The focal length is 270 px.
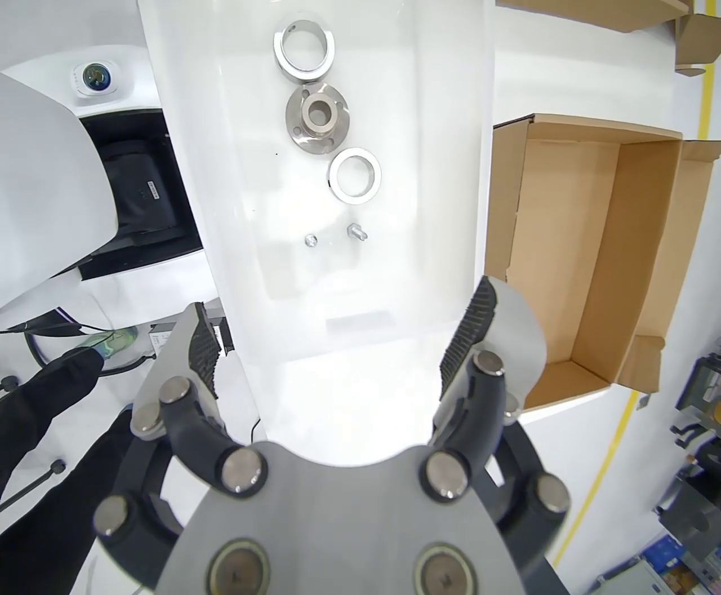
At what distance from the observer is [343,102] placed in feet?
0.756

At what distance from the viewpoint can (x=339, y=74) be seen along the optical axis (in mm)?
231

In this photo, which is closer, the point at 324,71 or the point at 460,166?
the point at 324,71

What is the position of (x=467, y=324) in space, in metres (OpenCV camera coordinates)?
(0.046, 0.014, 0.101)

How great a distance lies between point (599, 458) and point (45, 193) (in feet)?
10.305

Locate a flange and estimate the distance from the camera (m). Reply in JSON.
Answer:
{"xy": [318, 115], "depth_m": 0.224}

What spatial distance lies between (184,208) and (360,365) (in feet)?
1.856

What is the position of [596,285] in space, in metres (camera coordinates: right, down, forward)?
(0.349, -0.004, 0.351)

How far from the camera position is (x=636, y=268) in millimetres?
304

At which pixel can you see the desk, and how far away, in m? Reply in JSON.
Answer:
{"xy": [601, 83], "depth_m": 0.269}

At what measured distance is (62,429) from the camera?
1027 mm

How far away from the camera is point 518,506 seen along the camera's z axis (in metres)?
0.061

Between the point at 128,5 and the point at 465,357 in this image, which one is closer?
the point at 465,357

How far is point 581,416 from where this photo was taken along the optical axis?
167.6cm

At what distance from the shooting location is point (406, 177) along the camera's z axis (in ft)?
0.892

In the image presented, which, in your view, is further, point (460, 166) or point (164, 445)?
point (460, 166)

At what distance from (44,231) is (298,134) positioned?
214mm

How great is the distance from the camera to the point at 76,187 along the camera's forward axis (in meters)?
0.233

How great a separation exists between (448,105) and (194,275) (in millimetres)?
637
